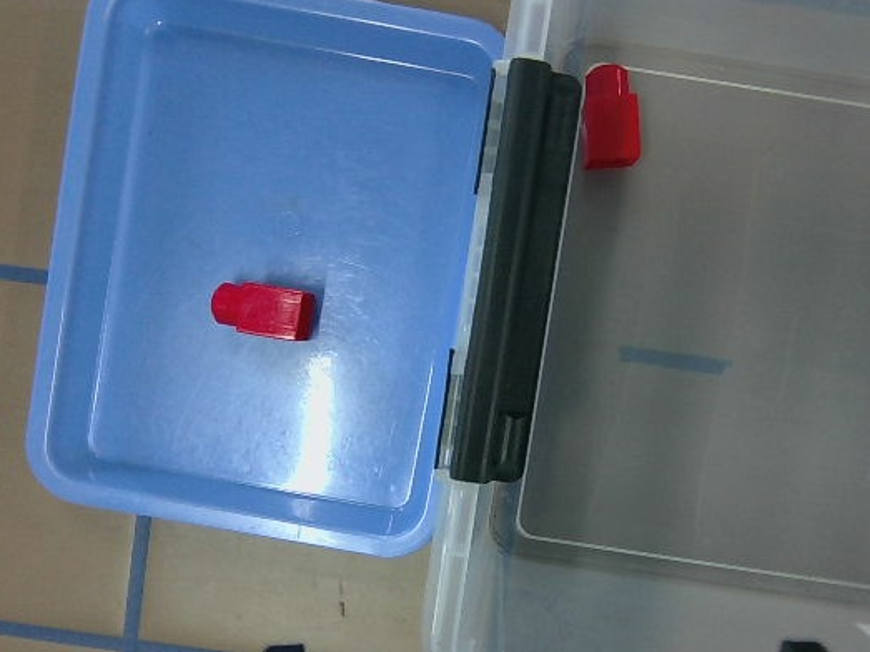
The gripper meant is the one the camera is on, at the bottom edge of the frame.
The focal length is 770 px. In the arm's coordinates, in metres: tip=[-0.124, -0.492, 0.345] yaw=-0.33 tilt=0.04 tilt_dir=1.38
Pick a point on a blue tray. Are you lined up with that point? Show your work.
Blue tray: pixel (271, 133)
Where the gripper would land: (518, 476)
Error right in the picture: about -0.151 m
Error up in the picture: about 0.189 m
Picture right, in the arm's axes = (cos(yaw), sin(yaw)) = (cos(-0.33), sin(-0.33)) = (0.946, -0.324)
Picture up, in the arm's axes = (-sin(yaw), cos(yaw)) = (0.324, 0.946)
Move = error right * picture right + error up * picture up = -0.151 * (0.946, -0.324) + 0.189 * (0.324, 0.946) = (-0.082, 0.228) m
New position = tip + move = (-0.124, -0.492) + (-0.082, 0.228) = (-0.206, -0.264) m
Length of the move = sqrt((-0.082)^2 + 0.228^2) = 0.242 m
Lined up (within 0.02 m)? 0.242 >= 0.02, so no
